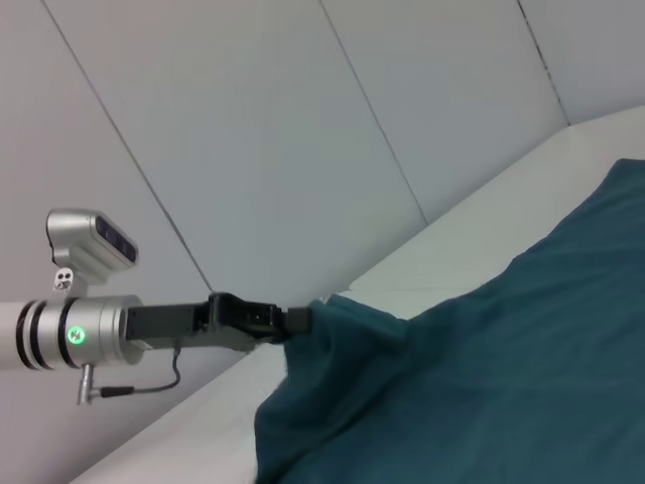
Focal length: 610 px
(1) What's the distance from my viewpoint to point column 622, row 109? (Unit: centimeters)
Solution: 111.0 centimeters.
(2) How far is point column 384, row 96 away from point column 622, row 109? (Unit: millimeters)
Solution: 438 millimeters.
